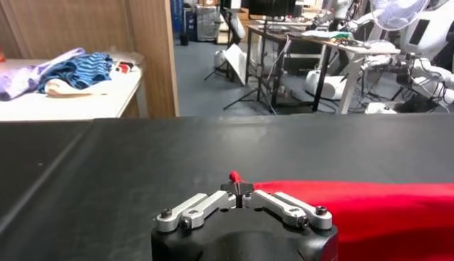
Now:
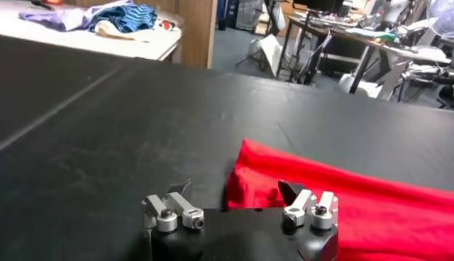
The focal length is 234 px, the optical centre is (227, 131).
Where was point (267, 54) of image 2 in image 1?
[232, 65]
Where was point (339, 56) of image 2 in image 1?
[301, 54]
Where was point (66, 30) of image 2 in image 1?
[11, 98]
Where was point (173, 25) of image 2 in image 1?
[131, 66]
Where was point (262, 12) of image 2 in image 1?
[221, 22]
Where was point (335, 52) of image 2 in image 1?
[296, 51]
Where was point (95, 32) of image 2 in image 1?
[46, 94]
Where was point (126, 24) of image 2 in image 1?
[79, 78]
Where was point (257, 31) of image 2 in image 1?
[219, 41]
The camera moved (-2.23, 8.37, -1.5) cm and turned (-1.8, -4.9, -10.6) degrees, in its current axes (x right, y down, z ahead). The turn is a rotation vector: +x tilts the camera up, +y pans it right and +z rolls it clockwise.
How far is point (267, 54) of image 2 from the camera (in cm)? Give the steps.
In image 1: (232, 65)
Lens distortion: small
Corrected for the turn = (232, 65) rotated by (1.8, 4.9, 10.6) degrees = (265, 60)
Parallax in y = 60 - 54 = 6 px, too small to triangulate
Estimated depth ~ 301.8 cm
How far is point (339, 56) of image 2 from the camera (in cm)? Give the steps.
In image 1: (301, 54)
Lens distortion: small
Corrected for the turn = (301, 54) rotated by (1.8, 4.9, 10.6) degrees = (339, 61)
Parallax in y = 61 - 56 = 5 px, too small to triangulate
Estimated depth ~ 362.9 cm
